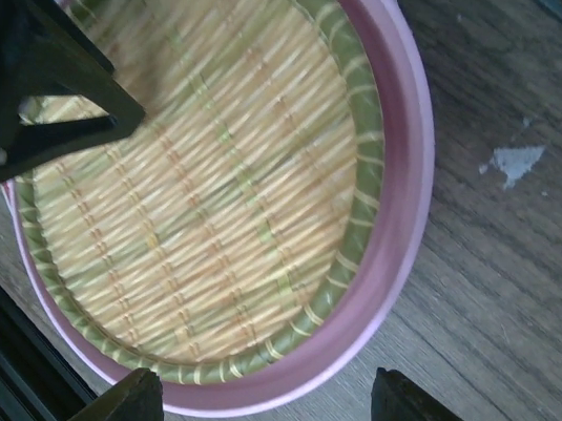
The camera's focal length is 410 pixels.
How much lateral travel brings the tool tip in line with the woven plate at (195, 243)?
Left by 1.2 inches.
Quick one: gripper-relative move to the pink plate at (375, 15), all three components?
Right by 1.4 inches, up by 3.3 inches, forward by 3.1 inches.
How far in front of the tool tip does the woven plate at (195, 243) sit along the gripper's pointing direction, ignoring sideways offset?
3.4 inches.
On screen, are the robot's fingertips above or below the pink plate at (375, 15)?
Below.
